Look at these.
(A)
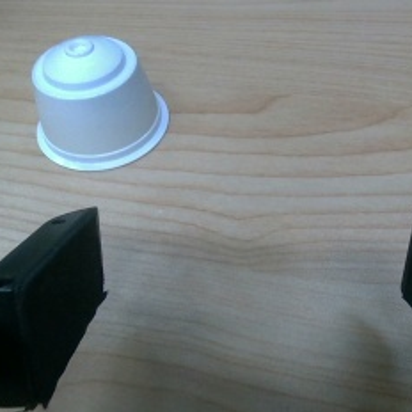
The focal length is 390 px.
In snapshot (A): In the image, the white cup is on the left.
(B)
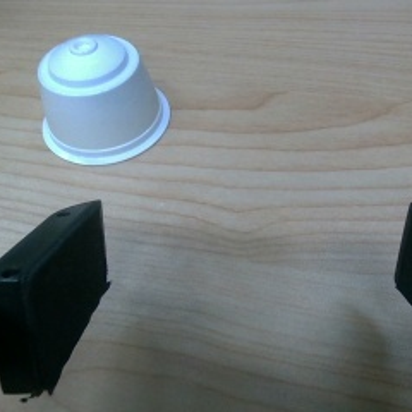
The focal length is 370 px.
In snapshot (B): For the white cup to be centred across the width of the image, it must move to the right.
